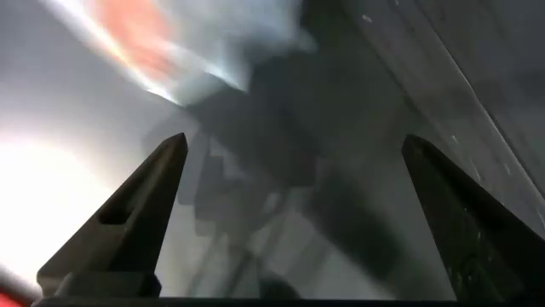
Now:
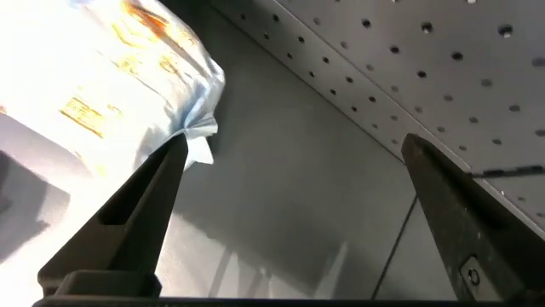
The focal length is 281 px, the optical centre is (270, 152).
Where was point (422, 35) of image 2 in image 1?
out of view
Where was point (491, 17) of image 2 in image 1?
out of view
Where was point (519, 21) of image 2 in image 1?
out of view
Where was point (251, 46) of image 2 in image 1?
out of view
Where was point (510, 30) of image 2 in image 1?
out of view
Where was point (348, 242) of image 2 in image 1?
[325, 149]
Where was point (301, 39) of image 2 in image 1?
out of view
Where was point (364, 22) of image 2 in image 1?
out of view
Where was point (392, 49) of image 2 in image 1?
out of view
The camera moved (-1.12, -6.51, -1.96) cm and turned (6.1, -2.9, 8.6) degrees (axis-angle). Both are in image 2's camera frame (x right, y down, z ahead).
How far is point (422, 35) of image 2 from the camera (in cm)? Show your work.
Match in image 1: out of view, so can't triangulate
Depth by eye ≈ 16.4 cm
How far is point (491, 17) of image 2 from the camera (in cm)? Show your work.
Match in image 1: out of view, so can't triangulate
Depth by eye ≈ 13.7 cm
